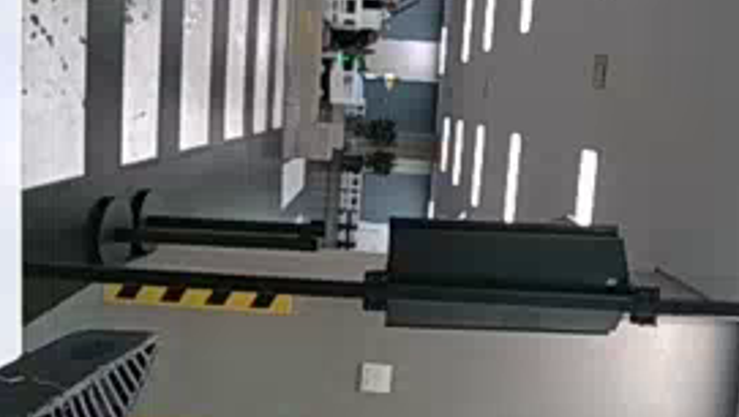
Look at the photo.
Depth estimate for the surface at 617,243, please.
1769 mm
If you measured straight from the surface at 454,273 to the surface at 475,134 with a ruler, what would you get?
7157 mm
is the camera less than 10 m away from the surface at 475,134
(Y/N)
Y
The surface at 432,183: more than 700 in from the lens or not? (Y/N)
N
